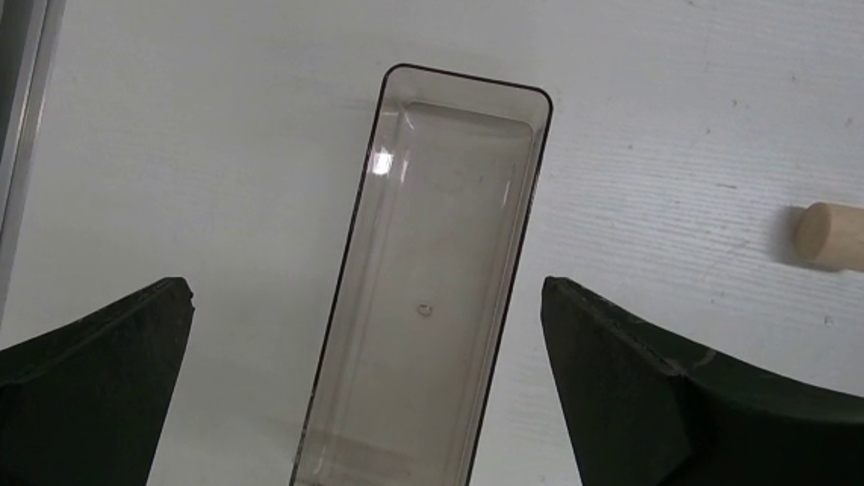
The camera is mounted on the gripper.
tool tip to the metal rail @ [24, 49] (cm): 40.3
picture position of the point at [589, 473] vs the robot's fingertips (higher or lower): lower
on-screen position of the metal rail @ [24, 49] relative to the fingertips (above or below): above
